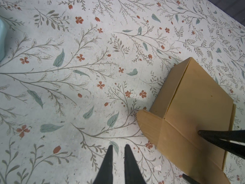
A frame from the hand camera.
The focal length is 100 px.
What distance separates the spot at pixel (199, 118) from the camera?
193 mm
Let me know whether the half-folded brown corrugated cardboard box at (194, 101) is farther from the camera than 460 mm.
No
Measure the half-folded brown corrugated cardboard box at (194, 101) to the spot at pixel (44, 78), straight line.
268 mm
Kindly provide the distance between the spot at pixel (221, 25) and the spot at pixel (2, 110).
669 mm
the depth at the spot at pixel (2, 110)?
140 mm
